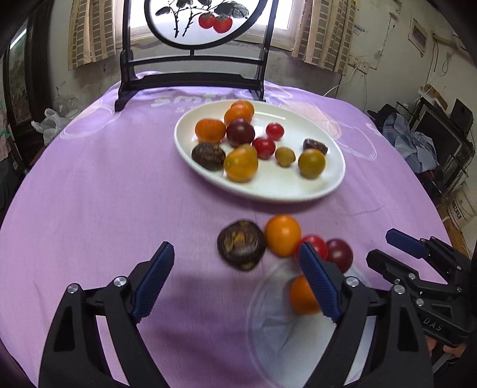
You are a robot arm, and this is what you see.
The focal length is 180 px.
Horizontal move in the image needed to bring the dark plum to the round painted screen: left.
If the robot picked up the round painted screen, it would carry it to the white oval plate at <298, 185> by moving it to the right in the frame.
For the dark brown fruit at <241, 244> to get to the dark plum, it must be dragged across the image to the right.
Pushing the white oval plate at <298, 185> to the round painted screen moves it, in depth from the camera, farther
the on-screen vertical direction for getting the dark brown fruit at <241, 244> to the white oval plate at <298, 185> is up
the on-screen vertical direction for getting the white oval plate at <298, 185> to the dark plum is down
